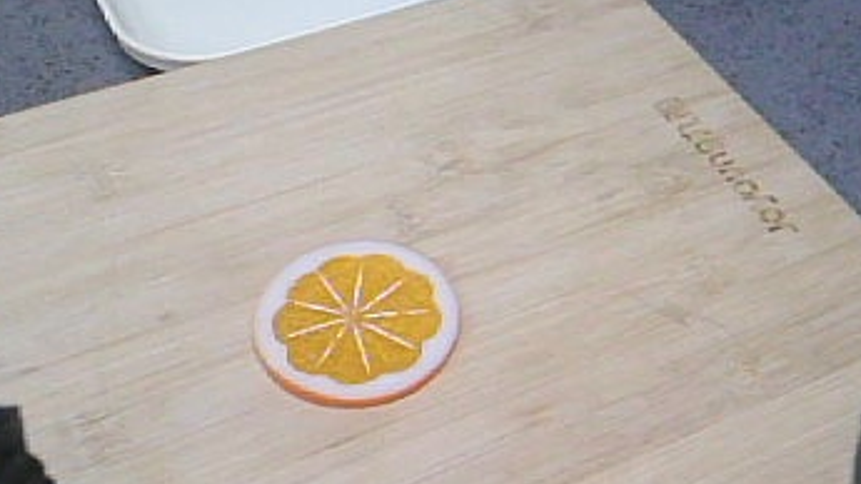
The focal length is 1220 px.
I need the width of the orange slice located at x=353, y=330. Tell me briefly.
Looks like 56 mm.
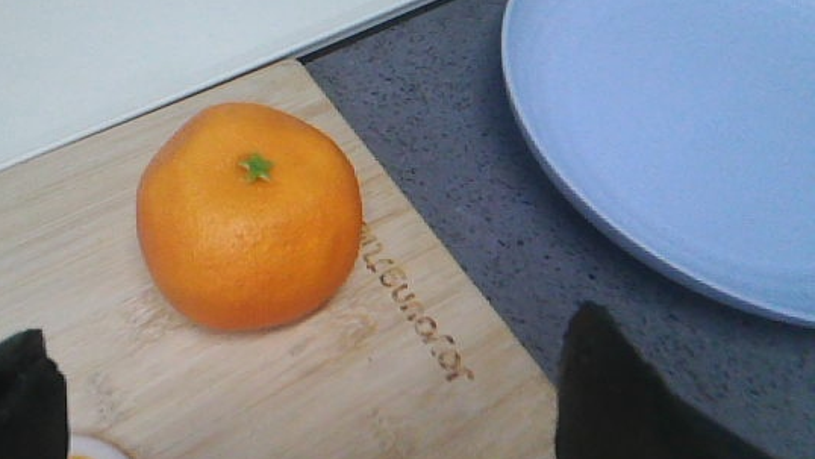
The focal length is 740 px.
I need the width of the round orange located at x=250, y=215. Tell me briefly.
Looks like 70 mm.
